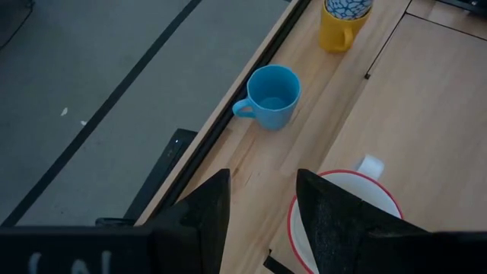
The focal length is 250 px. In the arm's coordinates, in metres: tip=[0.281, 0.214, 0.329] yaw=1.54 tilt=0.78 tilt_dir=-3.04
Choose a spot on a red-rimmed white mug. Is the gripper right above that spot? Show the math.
Red-rimmed white mug: at (358, 181)
Going straight down, the gripper lands at: (277, 232)
Gap right in the image ≈ 0.064 m
Gap up in the image ≈ 0.021 m
Image right, in the arm's axes = (cos(yaw), sin(yaw)) = (cos(1.54), sin(1.54)) = (0.031, 1.000)
Image up, in the arm's axes = (-sin(yaw), cos(yaw)) = (-1.000, 0.031)
Move = gap right × image right + gap up × image up = 0.064 × (0.031, 1.000) + 0.021 × (-1.000, 0.031) = (-0.019, 0.065) m
Goal = tip + move = (0.281, 0.214) + (-0.019, 0.065) = (0.262, 0.279) m
Length of the move = √((-0.019)² + 0.065²) = 0.068 m
Lined up (within 0.02 m)? 0.068 ≥ 0.02, so no
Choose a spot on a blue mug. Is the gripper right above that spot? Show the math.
Blue mug: at (269, 102)
Going straight down, the gripper lands at: (277, 232)
Gap right in the image ≈ -0.004 m
Gap up in the image ≈ 0.242 m
Image right, in the arm's axes = (cos(yaw), sin(yaw)) = (cos(1.54), sin(1.54)) = (0.031, 1.000)
Image up, in the arm's axes = (-sin(yaw), cos(yaw)) = (-1.000, 0.031)
Move = gap right × image right + gap up × image up = -0.004 × (0.031, 1.000) + 0.242 × (-1.000, 0.031) = (-0.242, 0.004) m
Goal = tip + move = (0.281, 0.214) + (-0.242, 0.004) = (0.039, 0.218) m
Length of the move = √((-0.242)² + 0.004²) = 0.242 m
Lined up (within 0.02 m)? 0.242 ≥ 0.02, so no
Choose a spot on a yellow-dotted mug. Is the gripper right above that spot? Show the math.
Yellow-dotted mug: at (338, 30)
Going straight down, the gripper lands at: (277, 232)
Gap right in the image ≈ 0.130 m
Gap up in the image ≈ 0.340 m
Image right, in the arm's axes = (cos(yaw), sin(yaw)) = (cos(1.54), sin(1.54)) = (0.031, 1.000)
Image up, in the arm's axes = (-sin(yaw), cos(yaw)) = (-1.000, 0.031)
Move = gap right × image right + gap up × image up = 0.130 × (0.031, 1.000) + 0.340 × (-1.000, 0.031) = (-0.336, 0.141) m
Goal = tip + move = (0.281, 0.214) + (-0.336, 0.141) = (-0.055, 0.355) m
Length of the move = √((-0.336)² + 0.141²) = 0.364 m
Lined up (within 0.02 m)? 0.364 ≥ 0.02, so no
